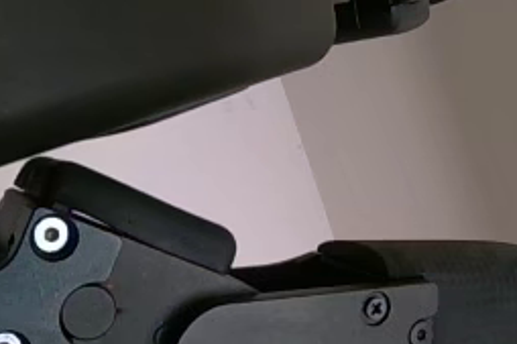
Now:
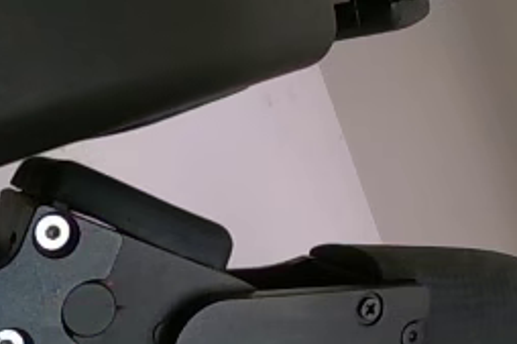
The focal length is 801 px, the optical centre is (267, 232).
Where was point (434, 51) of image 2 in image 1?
[395, 65]
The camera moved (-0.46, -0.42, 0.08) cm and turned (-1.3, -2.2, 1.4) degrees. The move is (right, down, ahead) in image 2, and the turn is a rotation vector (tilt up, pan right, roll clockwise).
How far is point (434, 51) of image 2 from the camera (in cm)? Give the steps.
Match in image 1: (395, 65)
Lens distortion: small
Without the rotation = (395, 65) rotated by (1.3, 2.2, -1.4) degrees = (423, 41)
Shift in x = 423 - 434 = -11 px
Pixels from centre = 423 - 267 = 156 px
Depth = (focal length · move right - pixels from centre · move ahead) / shift = (801 · (-0.46) - 156 · 0.08) / (-11) = (-368.46 - 12.48) / (-11) = -380.94 / (-11) = 34.6 cm
